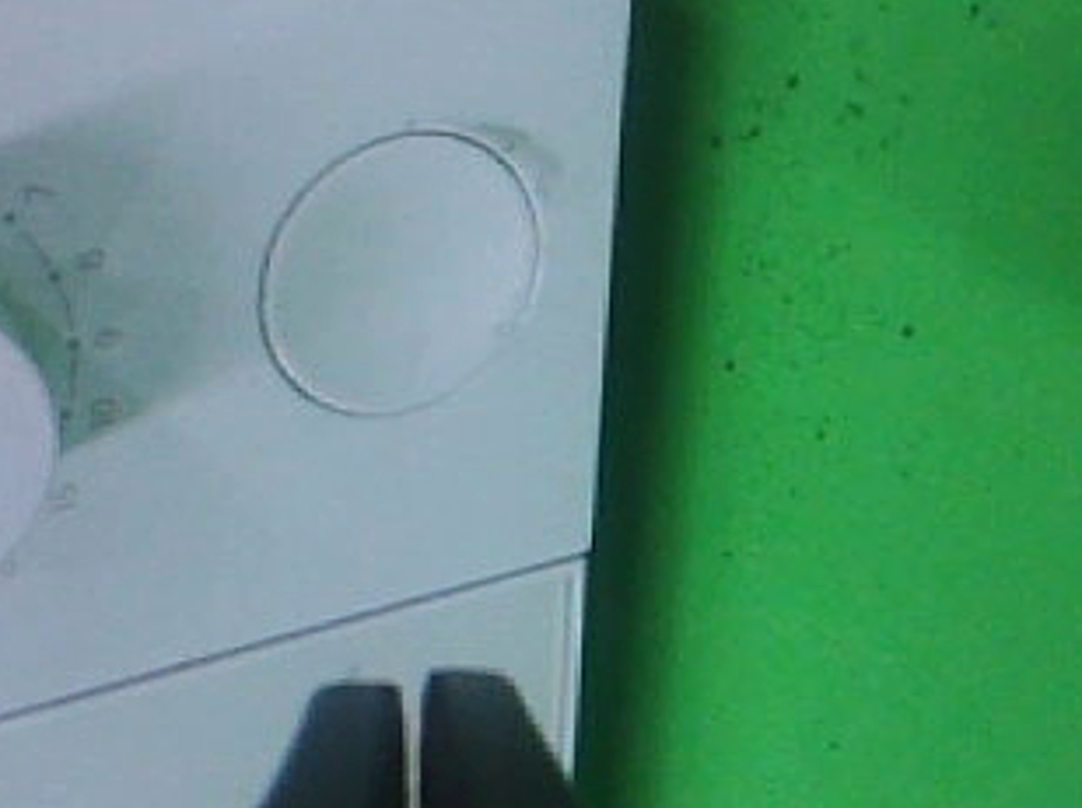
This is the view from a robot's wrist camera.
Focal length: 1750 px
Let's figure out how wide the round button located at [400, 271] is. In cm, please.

3.5 centimetres.

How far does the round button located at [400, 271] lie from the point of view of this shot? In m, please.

0.196 metres.

